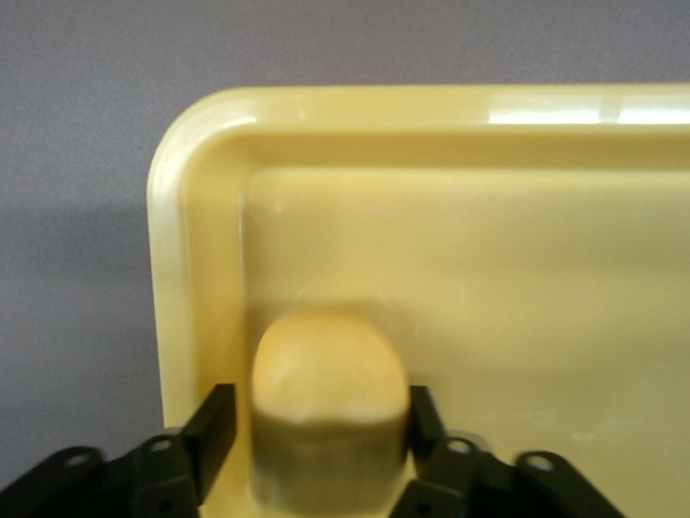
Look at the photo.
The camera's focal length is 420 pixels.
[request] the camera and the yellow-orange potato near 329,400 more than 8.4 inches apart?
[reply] no
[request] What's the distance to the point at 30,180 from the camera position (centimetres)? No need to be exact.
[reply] 18 centimetres
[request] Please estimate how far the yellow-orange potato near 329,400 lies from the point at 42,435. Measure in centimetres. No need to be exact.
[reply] 16 centimetres
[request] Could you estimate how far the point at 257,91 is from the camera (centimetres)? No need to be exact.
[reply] 14 centimetres
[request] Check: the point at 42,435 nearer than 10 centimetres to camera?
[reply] no
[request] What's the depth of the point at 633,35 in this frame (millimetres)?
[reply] 149 millimetres
